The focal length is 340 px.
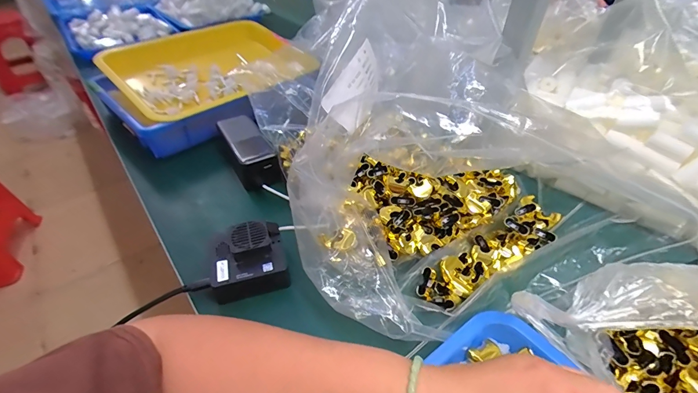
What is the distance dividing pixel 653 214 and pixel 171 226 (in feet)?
1.98

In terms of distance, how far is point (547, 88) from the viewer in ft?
1.56

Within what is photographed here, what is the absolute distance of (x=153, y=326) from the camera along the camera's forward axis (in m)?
0.27

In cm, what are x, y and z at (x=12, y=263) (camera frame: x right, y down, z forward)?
(-117.1, 23.3, 119.2)

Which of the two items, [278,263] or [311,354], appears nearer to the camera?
[311,354]

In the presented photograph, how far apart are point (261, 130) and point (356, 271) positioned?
281mm

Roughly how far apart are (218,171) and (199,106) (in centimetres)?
11.9

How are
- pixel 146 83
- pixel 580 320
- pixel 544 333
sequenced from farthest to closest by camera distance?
pixel 146 83 > pixel 544 333 > pixel 580 320

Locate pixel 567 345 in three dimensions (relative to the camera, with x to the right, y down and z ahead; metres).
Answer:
(0.195, 0.133, 0.306)

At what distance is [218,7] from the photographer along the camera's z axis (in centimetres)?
94.1

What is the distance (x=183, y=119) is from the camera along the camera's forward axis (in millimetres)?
518

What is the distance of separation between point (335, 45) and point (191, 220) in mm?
285

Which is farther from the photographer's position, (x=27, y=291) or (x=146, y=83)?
(x=27, y=291)

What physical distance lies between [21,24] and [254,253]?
230.8 centimetres

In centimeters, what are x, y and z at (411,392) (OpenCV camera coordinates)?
(4.0, 12.6, 22.1)

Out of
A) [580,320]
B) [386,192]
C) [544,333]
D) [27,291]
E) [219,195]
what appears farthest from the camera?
[27,291]

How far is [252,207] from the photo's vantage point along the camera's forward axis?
0.47 metres

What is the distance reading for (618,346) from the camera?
297mm

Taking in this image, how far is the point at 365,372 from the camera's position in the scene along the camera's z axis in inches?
9.24

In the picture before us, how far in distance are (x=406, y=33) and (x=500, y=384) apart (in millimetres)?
465

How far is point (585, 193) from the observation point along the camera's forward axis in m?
0.46

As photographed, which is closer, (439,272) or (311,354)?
(311,354)

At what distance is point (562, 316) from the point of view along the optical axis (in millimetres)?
242
